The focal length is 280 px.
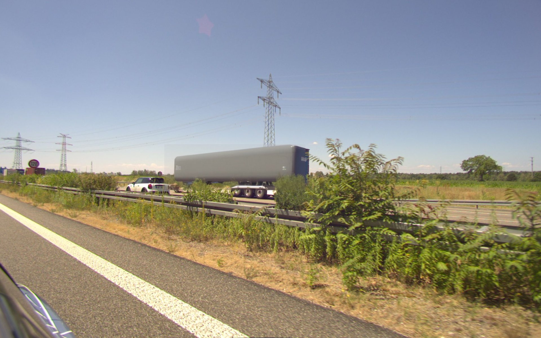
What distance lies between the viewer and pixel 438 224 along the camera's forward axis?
163 inches

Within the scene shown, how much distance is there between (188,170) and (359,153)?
1030 inches

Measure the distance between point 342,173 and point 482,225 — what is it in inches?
85.9

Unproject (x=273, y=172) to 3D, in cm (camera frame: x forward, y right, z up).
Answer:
(2124, 53, -31)

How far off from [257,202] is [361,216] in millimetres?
5981

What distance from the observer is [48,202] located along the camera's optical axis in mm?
14568

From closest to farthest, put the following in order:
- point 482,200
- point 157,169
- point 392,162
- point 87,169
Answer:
point 392,162, point 87,169, point 482,200, point 157,169

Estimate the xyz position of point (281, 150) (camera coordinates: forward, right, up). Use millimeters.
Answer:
(20956, 1098, 1273)

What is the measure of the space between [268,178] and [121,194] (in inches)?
482

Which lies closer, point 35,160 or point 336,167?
point 336,167

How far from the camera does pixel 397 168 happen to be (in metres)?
4.36

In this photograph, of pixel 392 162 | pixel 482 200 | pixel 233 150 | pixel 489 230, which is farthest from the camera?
pixel 233 150

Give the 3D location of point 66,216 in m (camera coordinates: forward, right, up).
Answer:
(10.06, -7.13, -1.68)

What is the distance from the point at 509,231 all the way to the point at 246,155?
20.5m

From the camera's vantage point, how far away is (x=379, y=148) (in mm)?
4208

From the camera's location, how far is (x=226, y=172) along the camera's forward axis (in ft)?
81.5

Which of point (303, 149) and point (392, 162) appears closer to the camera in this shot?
point (392, 162)

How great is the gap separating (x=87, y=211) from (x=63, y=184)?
711 centimetres

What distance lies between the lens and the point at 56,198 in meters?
12.7

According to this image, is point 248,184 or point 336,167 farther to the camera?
point 248,184

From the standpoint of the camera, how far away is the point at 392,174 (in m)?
4.19

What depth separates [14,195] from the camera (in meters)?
20.0

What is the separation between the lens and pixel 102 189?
506 inches
